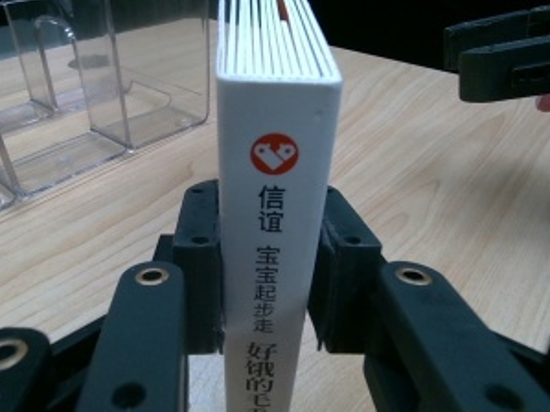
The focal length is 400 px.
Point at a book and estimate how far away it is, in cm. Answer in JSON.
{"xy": [280, 81], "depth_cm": 5.3}
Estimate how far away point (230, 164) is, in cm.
6.1
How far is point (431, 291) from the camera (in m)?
0.065
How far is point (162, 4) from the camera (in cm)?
27.7
